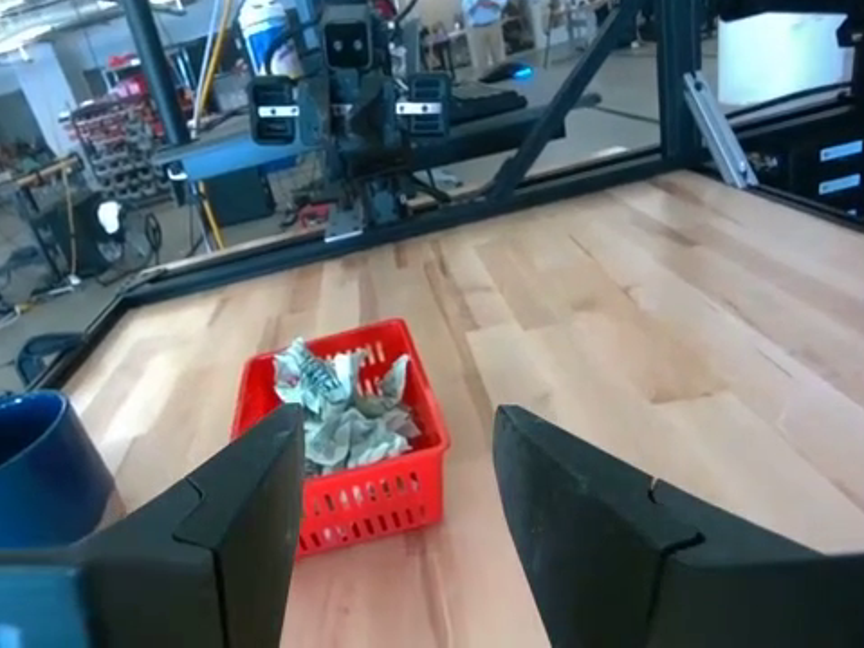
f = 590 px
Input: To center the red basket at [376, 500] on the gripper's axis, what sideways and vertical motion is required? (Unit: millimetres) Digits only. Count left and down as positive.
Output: [-2, +100]
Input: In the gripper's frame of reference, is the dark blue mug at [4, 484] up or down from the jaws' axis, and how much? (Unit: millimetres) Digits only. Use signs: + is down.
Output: +123
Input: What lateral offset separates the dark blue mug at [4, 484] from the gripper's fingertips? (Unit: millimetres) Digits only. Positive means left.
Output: +188
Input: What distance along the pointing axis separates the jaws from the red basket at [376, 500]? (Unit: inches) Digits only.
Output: 4.5
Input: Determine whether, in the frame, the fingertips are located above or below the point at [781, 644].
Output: Above.
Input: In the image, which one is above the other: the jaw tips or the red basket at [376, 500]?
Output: The jaw tips.
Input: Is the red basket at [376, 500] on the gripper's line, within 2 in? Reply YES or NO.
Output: NO.
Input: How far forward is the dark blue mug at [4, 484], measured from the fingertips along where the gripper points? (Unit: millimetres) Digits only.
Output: 157
